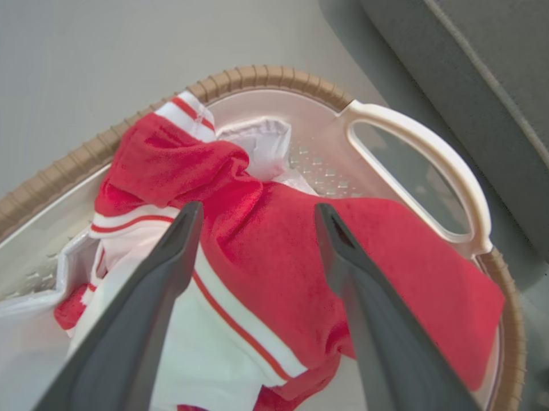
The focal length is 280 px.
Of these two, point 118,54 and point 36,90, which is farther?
point 118,54

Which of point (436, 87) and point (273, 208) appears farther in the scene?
point (436, 87)

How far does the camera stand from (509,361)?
0.523ft

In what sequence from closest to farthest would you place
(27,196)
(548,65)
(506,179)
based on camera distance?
(27,196), (548,65), (506,179)

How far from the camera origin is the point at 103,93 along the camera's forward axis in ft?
0.86

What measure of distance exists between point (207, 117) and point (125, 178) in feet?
0.16

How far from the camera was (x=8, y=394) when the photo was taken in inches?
4.87

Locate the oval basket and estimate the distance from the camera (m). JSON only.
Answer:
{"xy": [416, 137], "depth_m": 0.150}

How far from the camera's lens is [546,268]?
16.09 inches

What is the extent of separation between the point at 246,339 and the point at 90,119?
0.25m

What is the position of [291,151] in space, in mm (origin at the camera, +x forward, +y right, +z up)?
(198, 12, 38)

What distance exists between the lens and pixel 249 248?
0.442 feet

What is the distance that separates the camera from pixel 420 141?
0.493ft

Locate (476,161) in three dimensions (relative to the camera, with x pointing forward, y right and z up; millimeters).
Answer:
(354, 246, 54)

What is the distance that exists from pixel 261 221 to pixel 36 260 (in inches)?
4.11

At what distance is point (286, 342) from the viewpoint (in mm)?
127

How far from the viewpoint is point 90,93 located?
25.6 cm

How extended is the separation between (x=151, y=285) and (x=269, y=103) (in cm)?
12.4
